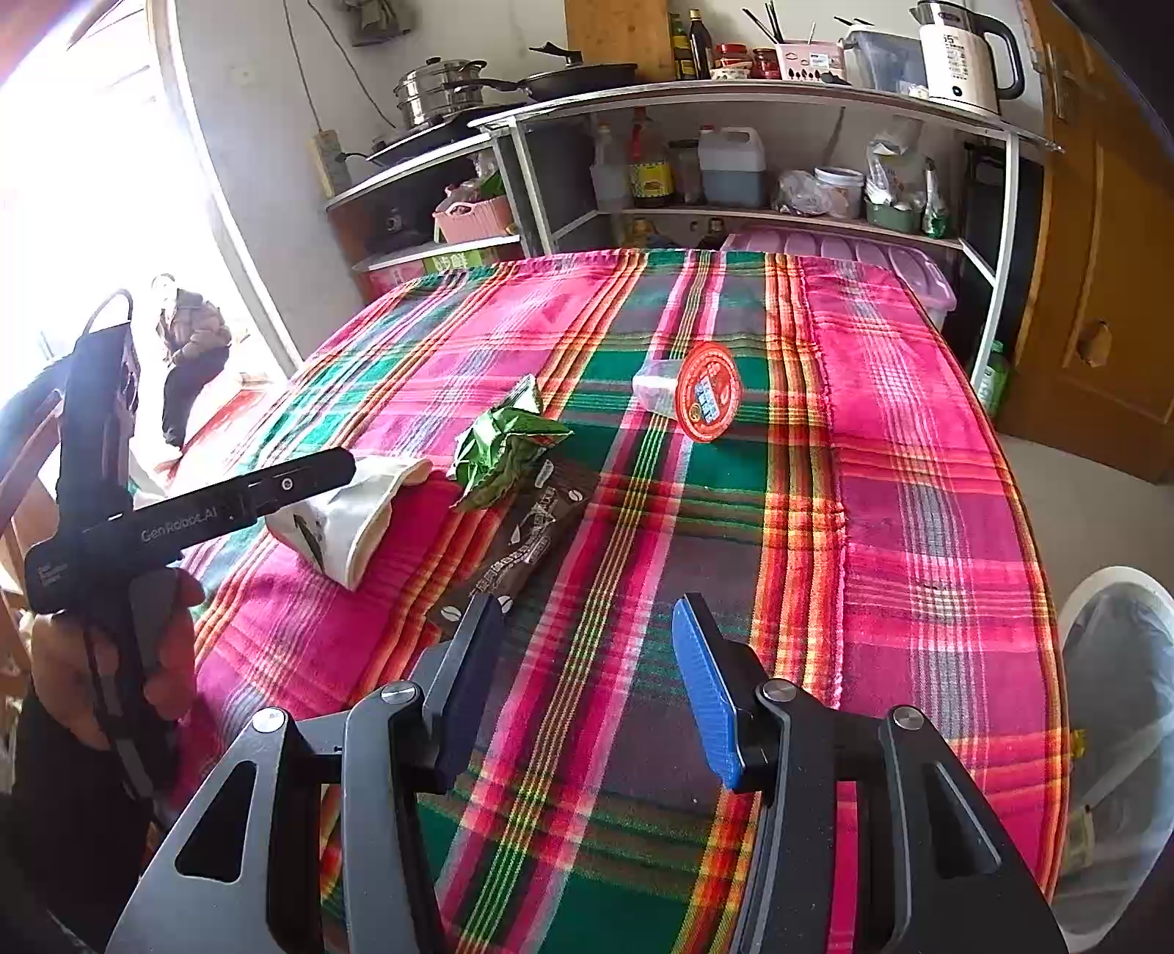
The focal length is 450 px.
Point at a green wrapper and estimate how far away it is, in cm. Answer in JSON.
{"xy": [505, 448], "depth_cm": 19.7}
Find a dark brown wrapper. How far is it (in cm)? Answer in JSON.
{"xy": [527, 543], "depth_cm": 18.2}
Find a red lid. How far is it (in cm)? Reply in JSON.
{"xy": [690, 392], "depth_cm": 19.0}
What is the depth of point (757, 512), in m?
0.175
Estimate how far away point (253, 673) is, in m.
0.164
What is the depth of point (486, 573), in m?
0.170
